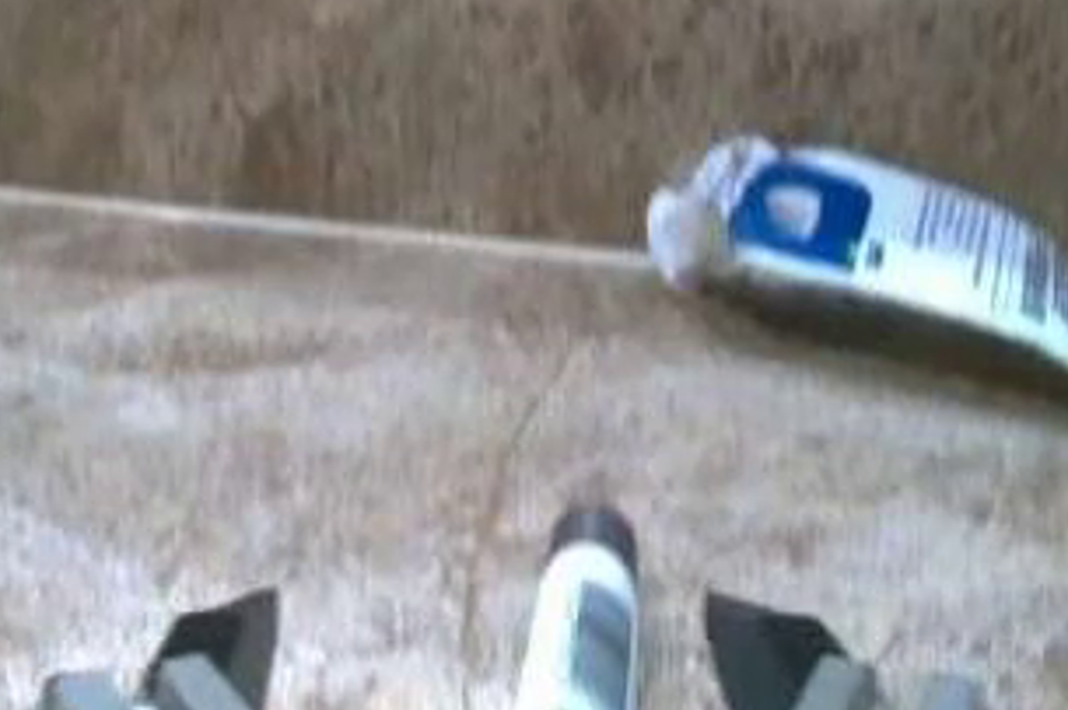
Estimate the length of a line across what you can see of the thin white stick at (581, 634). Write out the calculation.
Real span ≈ 2.2 cm
Opposite edges: (530, 634), (639, 634)
Span in the image = 639 − 530 = 109 px
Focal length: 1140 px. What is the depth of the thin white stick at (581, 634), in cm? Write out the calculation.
Distance = focal length × real span ÷ span in the image = 1140 × 2.2 ÷ 109 = 23.0 cm
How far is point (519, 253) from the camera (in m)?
0.417
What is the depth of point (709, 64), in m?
0.382
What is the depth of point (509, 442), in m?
0.323
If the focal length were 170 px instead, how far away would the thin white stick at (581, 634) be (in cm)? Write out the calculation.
Distance = focal length × real span ÷ span in the image = 170 × 2.2 ÷ 109 = 3.4 cm
